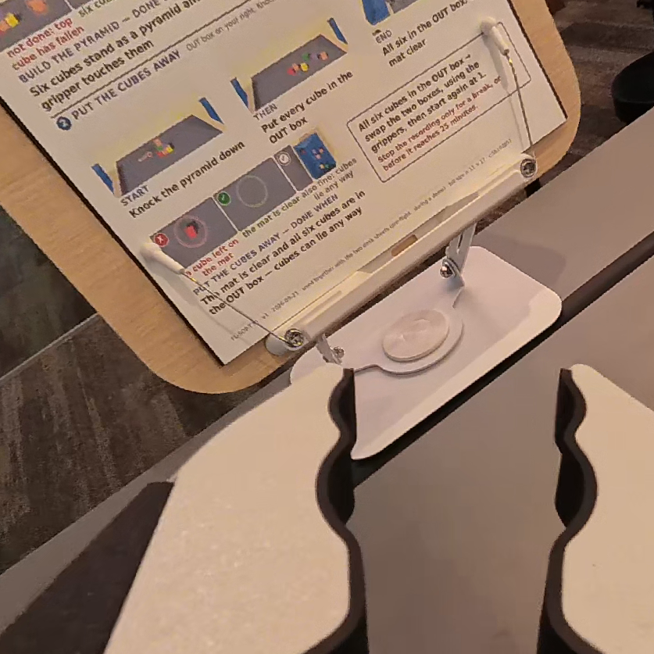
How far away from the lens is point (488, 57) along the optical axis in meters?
0.420

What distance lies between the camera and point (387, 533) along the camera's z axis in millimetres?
424

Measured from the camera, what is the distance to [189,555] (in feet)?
0.271

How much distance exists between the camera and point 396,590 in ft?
1.272

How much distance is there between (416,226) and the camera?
0.414m

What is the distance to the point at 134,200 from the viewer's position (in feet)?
1.278

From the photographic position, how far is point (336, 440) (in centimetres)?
10.2

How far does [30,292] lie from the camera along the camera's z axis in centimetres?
342.3

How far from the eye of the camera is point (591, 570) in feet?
0.231
